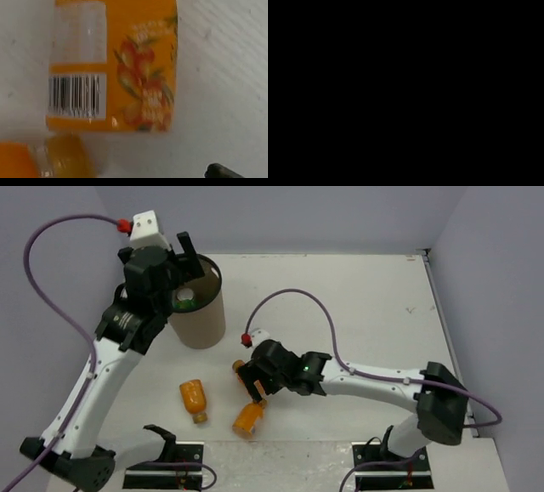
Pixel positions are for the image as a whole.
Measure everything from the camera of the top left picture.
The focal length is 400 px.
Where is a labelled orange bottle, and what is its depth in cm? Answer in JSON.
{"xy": [114, 30], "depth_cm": 16.9}
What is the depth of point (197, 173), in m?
0.239
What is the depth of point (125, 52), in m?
0.170
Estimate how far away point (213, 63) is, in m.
0.226
